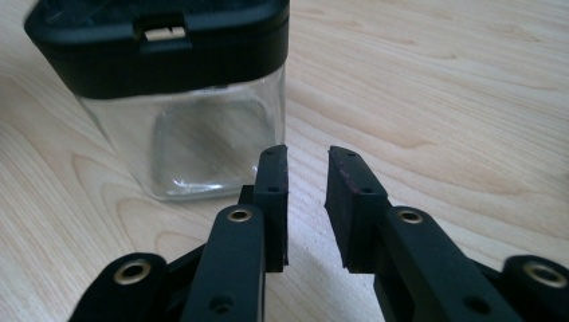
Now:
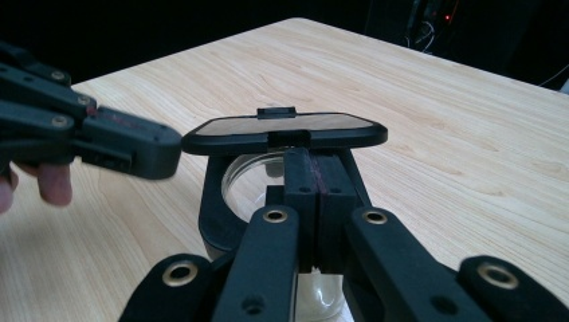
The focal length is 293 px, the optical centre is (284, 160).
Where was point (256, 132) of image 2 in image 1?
moved
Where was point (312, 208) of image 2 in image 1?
on the gripper
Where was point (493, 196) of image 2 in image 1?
[446, 59]
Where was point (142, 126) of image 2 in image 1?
moved
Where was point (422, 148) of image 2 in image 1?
[371, 22]
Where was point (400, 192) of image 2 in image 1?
[347, 65]
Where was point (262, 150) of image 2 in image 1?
moved
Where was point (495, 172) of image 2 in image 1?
[449, 38]
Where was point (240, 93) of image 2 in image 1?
out of view
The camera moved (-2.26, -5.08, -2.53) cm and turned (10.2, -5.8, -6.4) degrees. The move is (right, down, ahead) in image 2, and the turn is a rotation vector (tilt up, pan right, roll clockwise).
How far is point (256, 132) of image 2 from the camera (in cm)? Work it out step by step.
Same point in image 1: it moved, so can't triangulate
Depth ~ 12.4 cm
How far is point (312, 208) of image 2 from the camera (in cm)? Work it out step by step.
Same point in image 1: it moves with the camera, so can't triangulate
Depth ~ 7.9 cm
